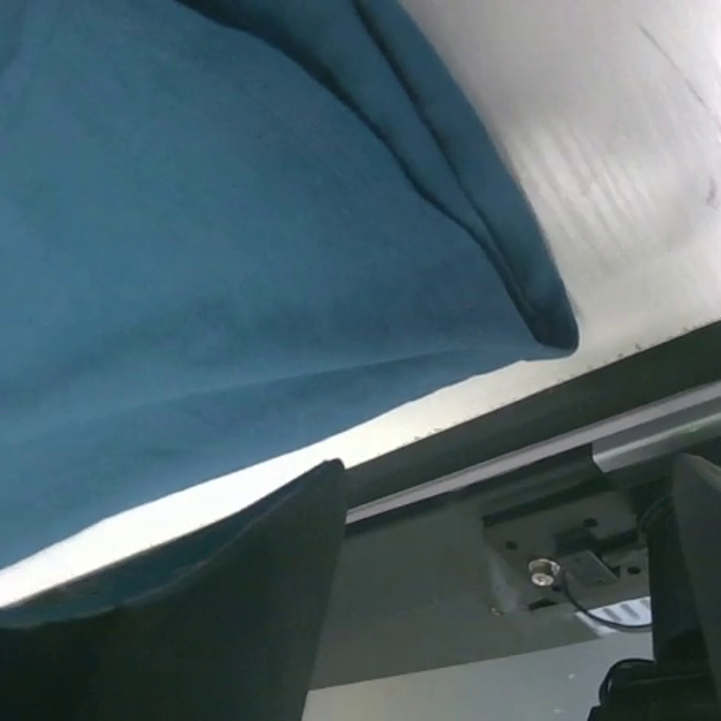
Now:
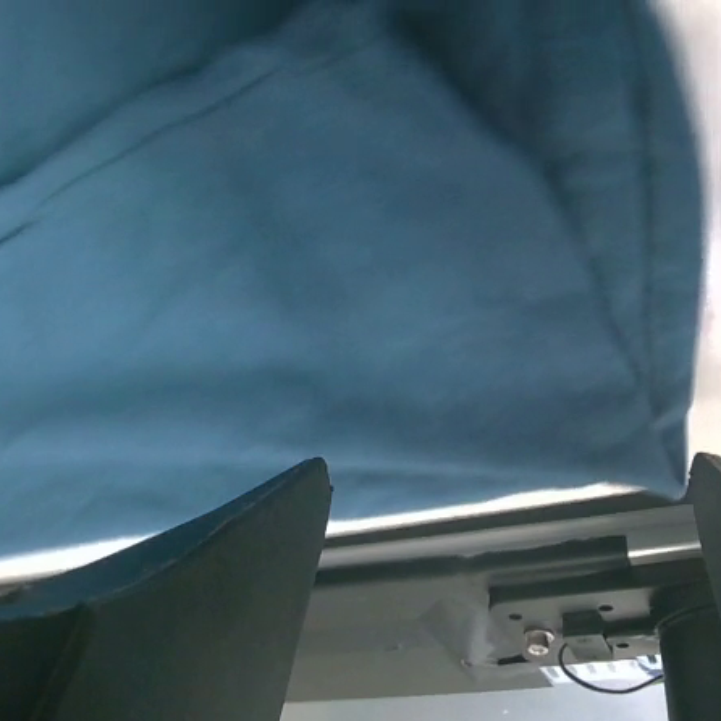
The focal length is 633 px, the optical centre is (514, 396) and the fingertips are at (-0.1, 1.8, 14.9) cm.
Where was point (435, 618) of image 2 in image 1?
[454, 563]
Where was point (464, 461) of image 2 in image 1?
[356, 353]
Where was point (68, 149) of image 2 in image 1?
out of view
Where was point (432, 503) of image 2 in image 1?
[368, 413]
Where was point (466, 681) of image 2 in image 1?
[511, 635]
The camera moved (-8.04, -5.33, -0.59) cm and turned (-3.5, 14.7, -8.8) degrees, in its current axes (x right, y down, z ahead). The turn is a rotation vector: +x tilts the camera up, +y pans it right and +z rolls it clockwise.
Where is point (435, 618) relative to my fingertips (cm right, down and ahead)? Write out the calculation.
Same point in image 1: (454, 563)
Lens distortion: small
Corrected for the turn = (454, 563) rotated by (3.5, -14.7, 8.8) degrees = (261, 507)
Disparity in x = 261 - 435 = -174 px
Pixels from centre = 261 - 514 = -253 px
Depth = (focal length * move right - pixels from centre * move ahead) / disparity = (633 * (-8.04) - (-253) * (-0.59)) / (-174) = (-5089.32 - 149.27) / (-174) = -5238.59 / (-174) = 30.1 cm
Right of the camera = (x - centre x) * depth / focal length = (435 - 514) * 30.1 / 633 = -3.8 cm
Down from the camera = (y - centre y) * depth / focal length = (618 - 396) * 30.1 / 633 = 10.6 cm
From the fingertips = (right, down, depth) - fingertips = (-3.8, 10.6, 30.1) - (-0.1, 1.8, 14.9) = (-3.7, 8.8, 15.2) cm
Would the fingertips close on that exact spot? no
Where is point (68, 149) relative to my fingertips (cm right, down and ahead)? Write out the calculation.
Same point in image 1: out of view, so can't triangulate
Depth ~ 13.2 cm
Right of the camera = (x - centre x) * depth / focal length = (68 - 514) * 13.2 / 633 = -9.3 cm
Down from the camera = (y - centre y) * depth / focal length = (149 - 396) * 13.2 / 633 = -5.2 cm
From the fingertips = (right, down, depth) - fingertips = (-9.3, -5.2, 13.2) - (-0.1, 1.8, 14.9) = (-9.2, -7.0, -1.7) cm
Would the fingertips close on that exact spot? no
